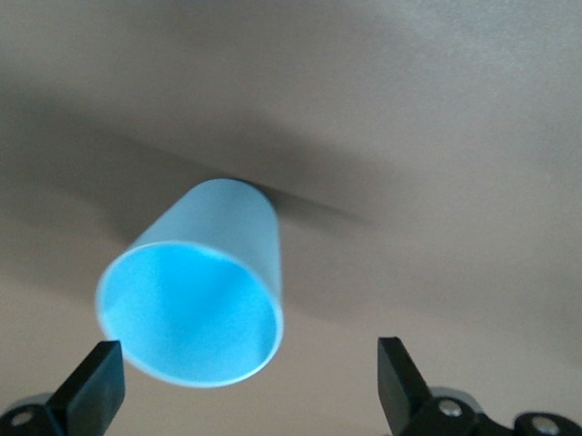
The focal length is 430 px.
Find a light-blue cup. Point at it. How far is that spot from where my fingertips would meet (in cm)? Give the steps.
Where the fingertips would meet: pixel (251, 343), depth ≈ 16.4 cm
Light-blue cup: pixel (189, 299), depth ≈ 23.2 cm
Forward = object depth - fingertip depth = 23.2 - 16.4 = 6.8 cm
Right of the fingertips ≈ -3.8 cm
Down from the fingertips ≈ 0.1 cm
Distance = sqrt(forward^2 + right^2 + down^2) = sqrt(6.8^2 + (-3.8)^2 + 0.1^2) = 7.8 cm
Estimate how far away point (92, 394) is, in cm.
12.4
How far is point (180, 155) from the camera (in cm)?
23.6
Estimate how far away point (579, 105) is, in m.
0.203
